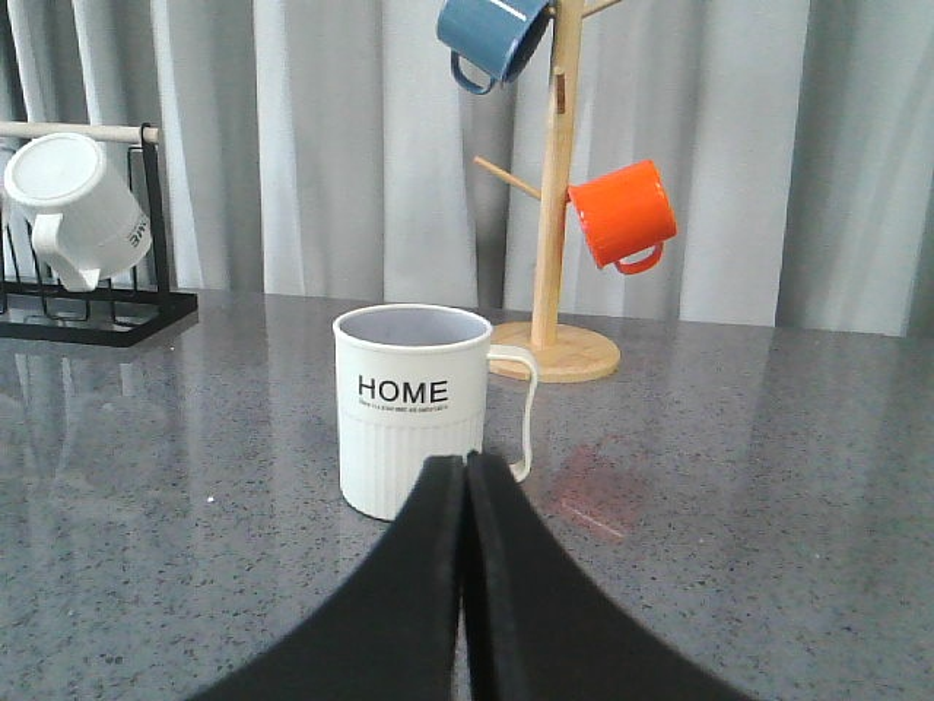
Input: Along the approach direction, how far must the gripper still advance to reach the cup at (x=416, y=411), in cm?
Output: ~22 centimetres.
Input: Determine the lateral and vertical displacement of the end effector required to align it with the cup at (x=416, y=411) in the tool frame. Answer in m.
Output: 0.03 metres to the left, 0.09 metres down.
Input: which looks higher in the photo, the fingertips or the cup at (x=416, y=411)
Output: The cup at (x=416, y=411).
